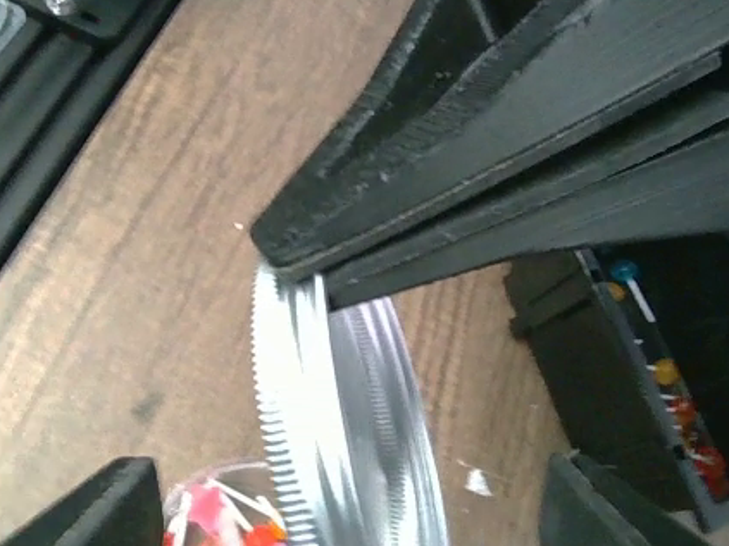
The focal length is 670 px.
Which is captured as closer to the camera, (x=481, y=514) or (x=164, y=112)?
(x=481, y=514)

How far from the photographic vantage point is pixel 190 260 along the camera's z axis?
348 mm

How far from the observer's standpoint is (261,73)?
416mm

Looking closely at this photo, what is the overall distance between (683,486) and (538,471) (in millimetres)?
82

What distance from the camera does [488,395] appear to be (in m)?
0.38

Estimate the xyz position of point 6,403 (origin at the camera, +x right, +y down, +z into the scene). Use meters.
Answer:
(-0.157, 0.057, 0.289)

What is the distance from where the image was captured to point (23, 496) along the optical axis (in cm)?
27.7

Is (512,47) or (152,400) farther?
(152,400)

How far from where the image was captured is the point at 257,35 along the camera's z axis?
0.43 metres

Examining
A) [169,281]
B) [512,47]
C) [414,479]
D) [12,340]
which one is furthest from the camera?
[169,281]

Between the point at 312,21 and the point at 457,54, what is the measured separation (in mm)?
359

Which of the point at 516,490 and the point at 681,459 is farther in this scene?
the point at 516,490

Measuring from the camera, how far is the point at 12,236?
12.56 inches

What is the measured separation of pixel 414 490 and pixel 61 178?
0.27 metres

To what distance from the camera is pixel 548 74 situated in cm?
8.5

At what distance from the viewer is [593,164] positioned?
9.1cm

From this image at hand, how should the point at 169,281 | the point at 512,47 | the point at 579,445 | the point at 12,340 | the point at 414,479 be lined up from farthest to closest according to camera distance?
the point at 579,445 > the point at 169,281 > the point at 12,340 > the point at 414,479 > the point at 512,47

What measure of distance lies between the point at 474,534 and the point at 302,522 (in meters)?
0.28

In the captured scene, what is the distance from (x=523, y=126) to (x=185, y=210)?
0.29 metres

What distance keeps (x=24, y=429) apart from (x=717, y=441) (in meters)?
0.38

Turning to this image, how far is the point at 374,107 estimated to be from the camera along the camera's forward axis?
110mm

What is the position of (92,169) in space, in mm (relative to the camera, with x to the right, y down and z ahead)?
(-144, -55, 348)

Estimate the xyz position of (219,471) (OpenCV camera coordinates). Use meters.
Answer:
(-0.067, 0.091, 0.310)
